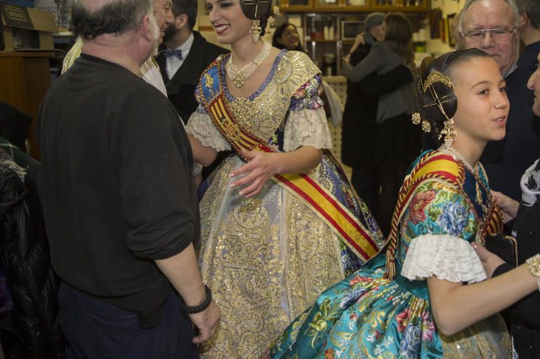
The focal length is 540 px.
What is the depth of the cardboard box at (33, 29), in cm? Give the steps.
Edges: (3, 28), (58, 28)
True size ≈ 30.3 cm
Apparent size = 58 - 3 = 55 px
Distance = focal length × true size / apparent size = 540 × 30.3 / 55 = 297.5 cm
